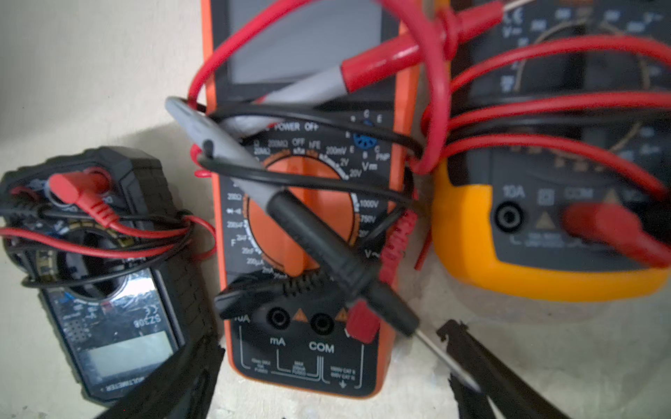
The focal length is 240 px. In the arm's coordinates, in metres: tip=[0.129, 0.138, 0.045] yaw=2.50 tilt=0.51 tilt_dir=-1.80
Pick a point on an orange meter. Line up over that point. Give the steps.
Orange meter: pixel (295, 260)
Spot straight below the gripper: (333, 340)
Gap right in the picture ≈ -0.013 m
Gap up in the picture ≈ 0.032 m
Picture right, in the arm's axes = (cos(yaw), sin(yaw)) = (cos(2.50), sin(2.50)) = (-0.801, 0.598)
Picture up, in the arm's axes = (-sin(yaw), cos(yaw)) = (-0.598, -0.801)
Move = gap right × picture right + gap up × picture up = -0.013 × (-0.801, 0.598) + 0.032 × (-0.598, -0.801) = (-0.009, -0.033) m
Target = tip + move = (0.129, 0.138) + (-0.009, -0.033) = (0.120, 0.105) m
Distance to move = √((-0.009)² + (-0.033)²) = 0.034 m
Lined up to begin with (within 0.02 m)? 0.034 ≥ 0.02, so no
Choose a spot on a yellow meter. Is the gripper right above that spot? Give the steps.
Yellow meter: pixel (536, 275)
Spot straight below the gripper: (333, 340)
Gap right in the picture ≈ 0.068 m
Gap up in the picture ≈ 0.031 m
Picture right, in the arm's axes = (cos(yaw), sin(yaw)) = (cos(2.50), sin(2.50)) = (-0.801, 0.598)
Picture up, in the arm's axes = (-sin(yaw), cos(yaw)) = (-0.598, -0.801)
Move = gap right × picture right + gap up × picture up = 0.068 × (-0.801, 0.598) + 0.031 × (-0.598, -0.801) = (-0.073, 0.016) m
Target = tip + move = (0.129, 0.138) + (-0.073, 0.016) = (0.056, 0.154) m
Distance to move = √((-0.073)² + 0.016²) = 0.075 m
Lined up (within 0.02 m)? 0.075 ≥ 0.02, so no
